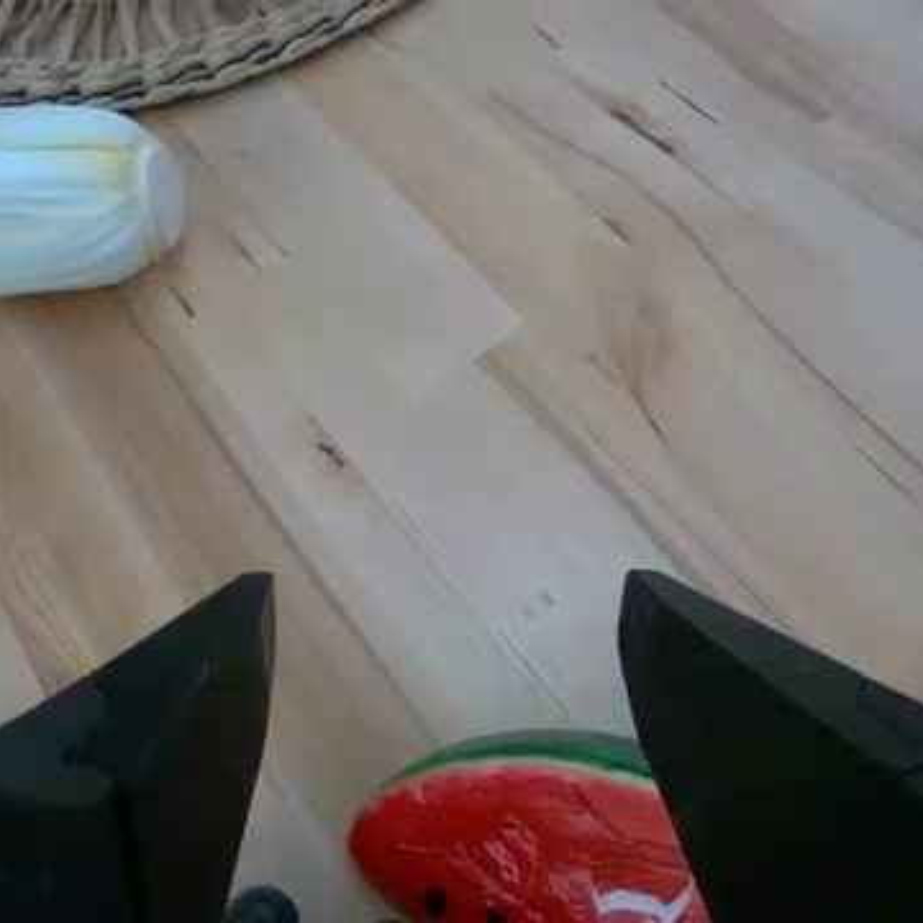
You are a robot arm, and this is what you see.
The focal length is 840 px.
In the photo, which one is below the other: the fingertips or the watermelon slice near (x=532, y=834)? The watermelon slice near (x=532, y=834).
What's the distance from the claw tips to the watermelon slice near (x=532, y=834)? About 3.4 inches.
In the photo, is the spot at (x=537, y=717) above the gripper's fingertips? No.
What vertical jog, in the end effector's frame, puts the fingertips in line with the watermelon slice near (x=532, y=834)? 3.0 inches down.
